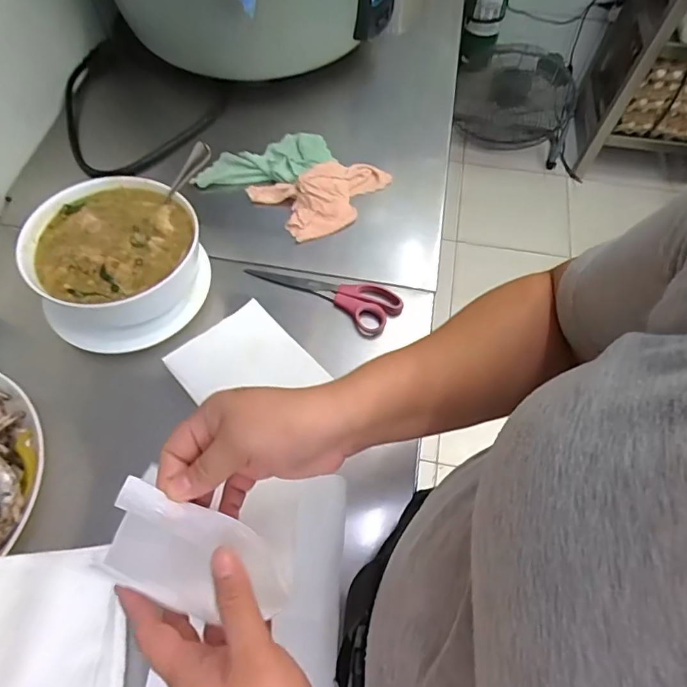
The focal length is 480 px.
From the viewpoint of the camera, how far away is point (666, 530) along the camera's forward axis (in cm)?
14.9

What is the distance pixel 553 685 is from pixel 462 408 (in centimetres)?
19.5

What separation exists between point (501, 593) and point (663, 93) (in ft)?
6.460

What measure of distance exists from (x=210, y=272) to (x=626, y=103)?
167.2 centimetres

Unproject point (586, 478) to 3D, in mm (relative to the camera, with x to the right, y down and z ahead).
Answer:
(87, 48, 173)

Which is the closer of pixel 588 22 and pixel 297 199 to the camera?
pixel 297 199

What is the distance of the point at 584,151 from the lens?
5.862 feet

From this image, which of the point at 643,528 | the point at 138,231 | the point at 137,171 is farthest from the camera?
the point at 137,171

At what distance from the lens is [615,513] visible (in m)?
0.161

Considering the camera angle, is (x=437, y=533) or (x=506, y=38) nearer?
(x=437, y=533)

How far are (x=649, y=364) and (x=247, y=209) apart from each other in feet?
1.845

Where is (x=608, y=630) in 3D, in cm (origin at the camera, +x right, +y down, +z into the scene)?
(8.2, 8.9, 14.9)

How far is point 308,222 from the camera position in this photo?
2.085 ft

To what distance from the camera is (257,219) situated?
64.8 centimetres

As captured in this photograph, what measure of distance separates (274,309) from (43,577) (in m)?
0.341

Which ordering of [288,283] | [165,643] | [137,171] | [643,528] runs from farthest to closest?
[137,171], [288,283], [165,643], [643,528]

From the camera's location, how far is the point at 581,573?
16.1cm

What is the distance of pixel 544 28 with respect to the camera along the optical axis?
1696mm

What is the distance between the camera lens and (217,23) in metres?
0.638

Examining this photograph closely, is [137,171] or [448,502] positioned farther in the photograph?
[137,171]

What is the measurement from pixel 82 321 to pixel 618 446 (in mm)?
541

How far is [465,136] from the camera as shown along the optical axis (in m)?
1.881

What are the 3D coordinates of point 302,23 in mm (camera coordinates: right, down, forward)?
(-56, -433, 653)
